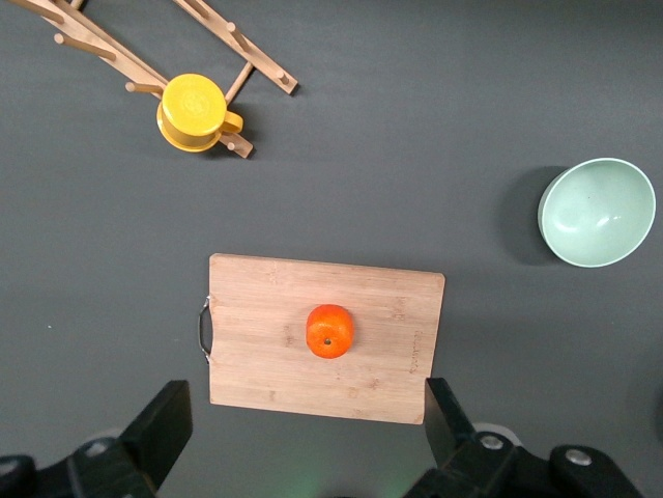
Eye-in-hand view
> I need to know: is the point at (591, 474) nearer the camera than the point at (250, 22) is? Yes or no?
Yes.
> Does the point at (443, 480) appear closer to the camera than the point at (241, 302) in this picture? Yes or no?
Yes.
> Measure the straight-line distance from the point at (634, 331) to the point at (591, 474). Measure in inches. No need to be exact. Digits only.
24
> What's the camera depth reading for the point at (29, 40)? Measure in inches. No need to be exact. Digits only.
21
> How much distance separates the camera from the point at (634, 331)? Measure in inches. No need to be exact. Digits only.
23
